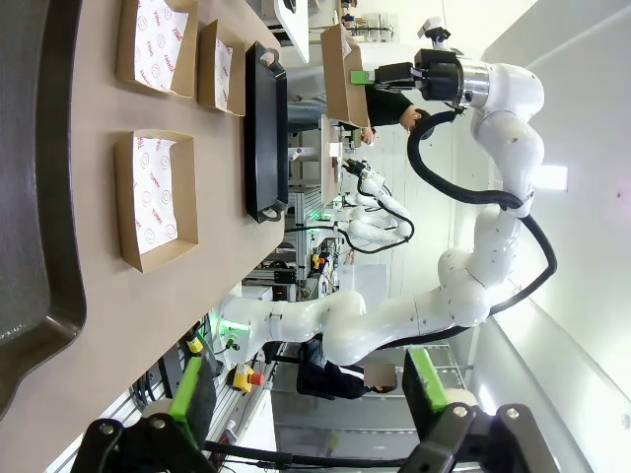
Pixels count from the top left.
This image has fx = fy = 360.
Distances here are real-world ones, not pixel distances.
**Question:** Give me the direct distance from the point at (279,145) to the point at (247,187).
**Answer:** 0.27 m

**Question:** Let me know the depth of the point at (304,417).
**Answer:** 3.66 m

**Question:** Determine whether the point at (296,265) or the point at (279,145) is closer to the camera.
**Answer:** the point at (279,145)

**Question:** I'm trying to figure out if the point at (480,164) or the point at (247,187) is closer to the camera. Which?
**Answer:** the point at (247,187)

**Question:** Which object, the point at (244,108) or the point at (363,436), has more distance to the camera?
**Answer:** the point at (363,436)

